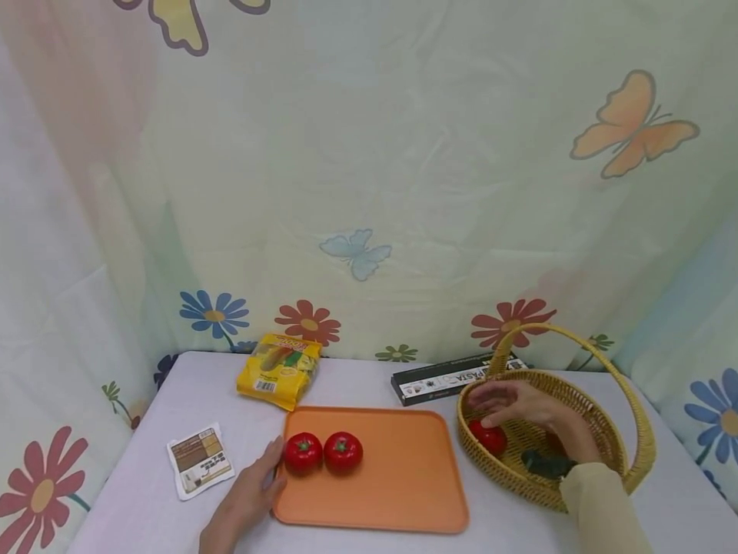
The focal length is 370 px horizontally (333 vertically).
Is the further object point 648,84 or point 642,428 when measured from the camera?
point 648,84

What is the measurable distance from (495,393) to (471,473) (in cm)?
15.2

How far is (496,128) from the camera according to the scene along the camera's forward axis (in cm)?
52.6

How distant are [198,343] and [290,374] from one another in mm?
277

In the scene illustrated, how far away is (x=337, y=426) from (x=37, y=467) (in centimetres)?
46.3

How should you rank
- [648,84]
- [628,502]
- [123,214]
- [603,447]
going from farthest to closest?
[603,447] → [123,214] → [648,84] → [628,502]

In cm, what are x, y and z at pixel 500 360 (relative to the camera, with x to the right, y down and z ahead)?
(23.5, 16.9, 70.3)

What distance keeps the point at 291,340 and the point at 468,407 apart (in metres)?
0.39

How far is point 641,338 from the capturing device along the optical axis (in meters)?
0.81

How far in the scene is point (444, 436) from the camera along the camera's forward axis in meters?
0.69

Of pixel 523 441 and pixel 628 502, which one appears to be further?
pixel 523 441

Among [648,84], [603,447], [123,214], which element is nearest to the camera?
[648,84]

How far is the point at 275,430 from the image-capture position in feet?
2.21

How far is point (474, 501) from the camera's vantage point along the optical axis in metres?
0.60

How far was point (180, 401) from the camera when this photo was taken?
0.70 m

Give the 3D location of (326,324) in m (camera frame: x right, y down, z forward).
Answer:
(-0.095, 0.115, 0.785)

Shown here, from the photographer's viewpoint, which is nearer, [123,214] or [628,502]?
[628,502]

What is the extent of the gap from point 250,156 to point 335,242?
0.21 m

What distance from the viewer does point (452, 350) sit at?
84.2 cm

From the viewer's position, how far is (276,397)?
0.70 metres

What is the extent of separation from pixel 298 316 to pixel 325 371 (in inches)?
6.01

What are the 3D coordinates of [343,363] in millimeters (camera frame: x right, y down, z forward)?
(-61, 221, 841)

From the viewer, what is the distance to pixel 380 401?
76.5cm
